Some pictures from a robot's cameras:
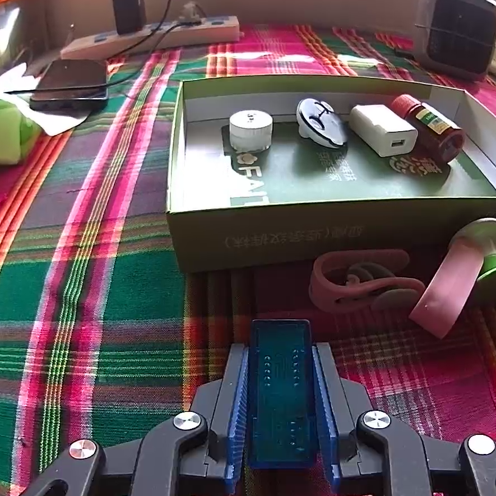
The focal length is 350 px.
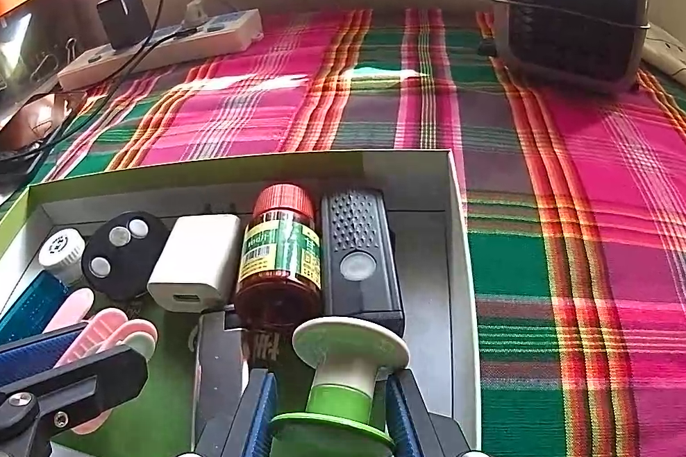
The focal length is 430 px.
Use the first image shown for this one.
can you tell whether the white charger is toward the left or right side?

Right.

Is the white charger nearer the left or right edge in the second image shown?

Left.

